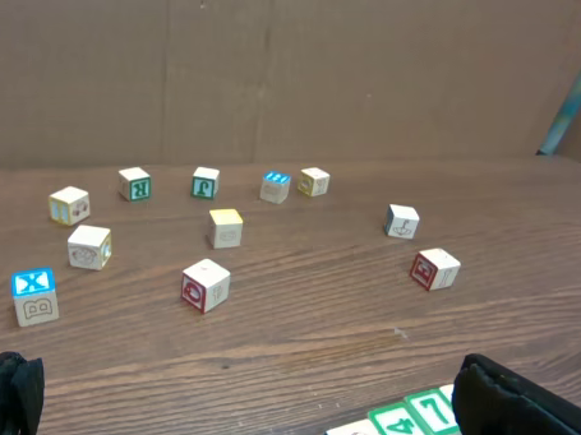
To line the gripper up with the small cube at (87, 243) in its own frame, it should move 0.132 meters left and 0.102 meters down.
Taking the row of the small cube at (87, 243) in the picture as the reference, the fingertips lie below it.
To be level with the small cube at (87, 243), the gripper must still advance 0.262 meters.
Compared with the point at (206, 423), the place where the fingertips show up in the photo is higher.
